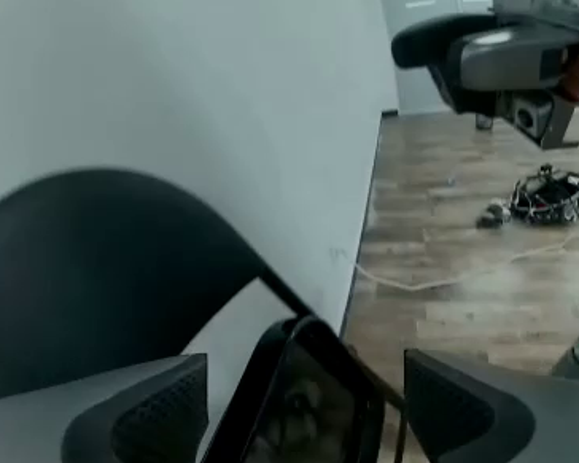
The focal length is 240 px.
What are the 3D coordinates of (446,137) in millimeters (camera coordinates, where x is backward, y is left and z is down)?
(-2275, -1730, -1072)

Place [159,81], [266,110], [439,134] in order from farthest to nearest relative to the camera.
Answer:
[439,134], [266,110], [159,81]

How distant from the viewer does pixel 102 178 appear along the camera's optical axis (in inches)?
7.27

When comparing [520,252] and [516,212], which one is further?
[516,212]

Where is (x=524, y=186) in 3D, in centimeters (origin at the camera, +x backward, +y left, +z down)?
(-115.3, -152.5, -31.0)

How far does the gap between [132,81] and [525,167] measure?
2.476 meters

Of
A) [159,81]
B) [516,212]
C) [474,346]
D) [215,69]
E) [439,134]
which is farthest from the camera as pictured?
[439,134]

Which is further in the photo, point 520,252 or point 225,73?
point 520,252

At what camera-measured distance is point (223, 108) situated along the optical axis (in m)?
0.344

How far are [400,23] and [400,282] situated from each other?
4.135 m

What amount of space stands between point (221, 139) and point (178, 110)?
0.081 metres

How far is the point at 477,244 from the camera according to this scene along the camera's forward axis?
3.345 ft

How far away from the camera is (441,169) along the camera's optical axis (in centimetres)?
173.5

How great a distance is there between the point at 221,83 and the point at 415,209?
4.571 feet

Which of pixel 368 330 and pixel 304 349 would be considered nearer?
pixel 304 349

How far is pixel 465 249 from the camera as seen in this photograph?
40.36 inches

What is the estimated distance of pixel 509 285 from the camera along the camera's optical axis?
784 mm

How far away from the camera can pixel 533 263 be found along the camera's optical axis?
0.808 metres

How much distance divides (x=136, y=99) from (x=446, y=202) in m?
1.639

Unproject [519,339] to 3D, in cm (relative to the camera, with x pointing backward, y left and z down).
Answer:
(-61.1, -84.1, 39.8)

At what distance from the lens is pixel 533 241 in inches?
35.33

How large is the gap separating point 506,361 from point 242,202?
3.226 ft

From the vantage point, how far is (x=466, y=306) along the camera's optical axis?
79.9 cm
